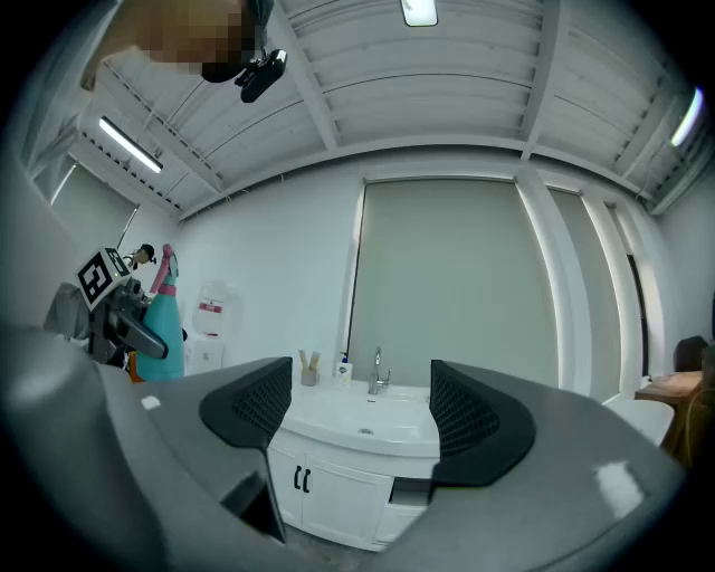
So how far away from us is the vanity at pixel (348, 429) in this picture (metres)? about 0.52 metres
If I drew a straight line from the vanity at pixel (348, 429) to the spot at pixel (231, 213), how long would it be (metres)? about 2.55 metres
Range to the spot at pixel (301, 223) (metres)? about 1.36 metres
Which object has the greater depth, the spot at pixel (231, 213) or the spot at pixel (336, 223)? the spot at pixel (231, 213)
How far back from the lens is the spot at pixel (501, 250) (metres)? about 1.01 metres
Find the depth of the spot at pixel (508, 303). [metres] about 0.90 metres
